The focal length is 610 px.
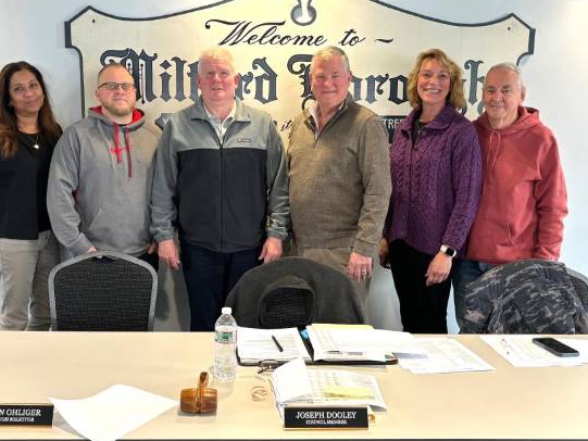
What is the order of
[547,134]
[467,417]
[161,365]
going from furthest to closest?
[547,134], [161,365], [467,417]

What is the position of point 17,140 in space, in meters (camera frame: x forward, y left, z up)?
(2.95, 1.33, 0.39)

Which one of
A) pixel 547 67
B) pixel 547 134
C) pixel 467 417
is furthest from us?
pixel 547 67

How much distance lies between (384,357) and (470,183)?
129 cm

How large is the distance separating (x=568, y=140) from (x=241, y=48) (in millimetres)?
1941

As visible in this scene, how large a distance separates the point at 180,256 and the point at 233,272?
12.7 inches

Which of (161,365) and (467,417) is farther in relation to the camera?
(161,365)

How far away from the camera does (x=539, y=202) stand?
2936 millimetres

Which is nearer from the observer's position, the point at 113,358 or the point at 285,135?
the point at 113,358

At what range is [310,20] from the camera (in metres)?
3.29

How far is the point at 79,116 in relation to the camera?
3.28 m

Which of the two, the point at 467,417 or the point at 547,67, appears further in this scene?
the point at 547,67

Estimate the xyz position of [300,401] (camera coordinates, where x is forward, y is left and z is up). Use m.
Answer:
(1.54, -0.02, -0.45)

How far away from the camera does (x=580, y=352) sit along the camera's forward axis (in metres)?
1.98

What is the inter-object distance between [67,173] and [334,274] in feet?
4.68

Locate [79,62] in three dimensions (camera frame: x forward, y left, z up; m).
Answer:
(3.23, 1.13, 0.83)

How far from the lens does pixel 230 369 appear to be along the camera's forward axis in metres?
1.73

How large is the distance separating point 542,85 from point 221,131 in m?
1.87

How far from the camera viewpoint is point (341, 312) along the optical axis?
2.27 metres

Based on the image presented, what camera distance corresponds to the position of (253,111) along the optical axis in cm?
306

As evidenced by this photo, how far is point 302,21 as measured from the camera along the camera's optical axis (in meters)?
3.29

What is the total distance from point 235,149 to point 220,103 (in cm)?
23

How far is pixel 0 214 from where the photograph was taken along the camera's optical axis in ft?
9.70
